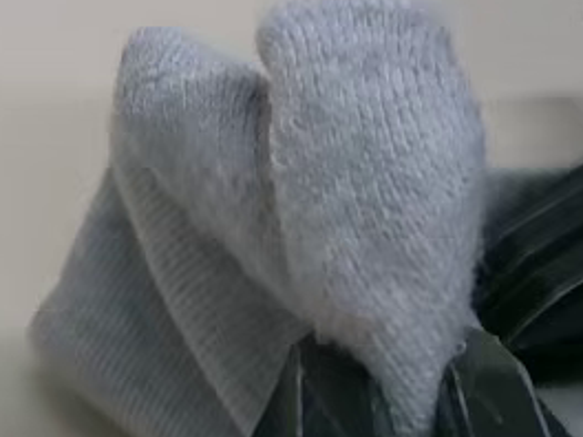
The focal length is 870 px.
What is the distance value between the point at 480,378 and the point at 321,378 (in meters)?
0.014

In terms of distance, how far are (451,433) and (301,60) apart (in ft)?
0.127

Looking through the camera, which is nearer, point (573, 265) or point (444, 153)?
point (444, 153)

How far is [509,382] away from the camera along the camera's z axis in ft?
0.241

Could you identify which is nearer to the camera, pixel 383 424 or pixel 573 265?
pixel 383 424

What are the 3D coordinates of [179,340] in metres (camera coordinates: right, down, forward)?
(-0.015, 0.017, 0.119)

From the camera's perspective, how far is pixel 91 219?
0.414 feet

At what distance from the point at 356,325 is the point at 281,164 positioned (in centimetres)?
1.8

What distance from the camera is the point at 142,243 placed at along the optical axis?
11.2 cm

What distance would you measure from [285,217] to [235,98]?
0.062 ft

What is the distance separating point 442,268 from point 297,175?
16 millimetres

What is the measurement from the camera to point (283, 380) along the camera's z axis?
7.4 centimetres

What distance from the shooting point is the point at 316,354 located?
0.077 meters

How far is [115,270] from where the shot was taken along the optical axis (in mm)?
123

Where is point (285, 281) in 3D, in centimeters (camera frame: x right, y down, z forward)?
(-0.1, 0.6, 8.7)

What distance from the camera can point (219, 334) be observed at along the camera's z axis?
10.5 cm

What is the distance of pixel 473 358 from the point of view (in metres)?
0.077

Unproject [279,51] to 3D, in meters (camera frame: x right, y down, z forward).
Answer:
(-0.001, -0.017, 0.089)

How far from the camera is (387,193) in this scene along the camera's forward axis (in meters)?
0.079

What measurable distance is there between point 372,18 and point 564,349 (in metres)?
0.069

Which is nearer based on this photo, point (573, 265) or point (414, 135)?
point (414, 135)
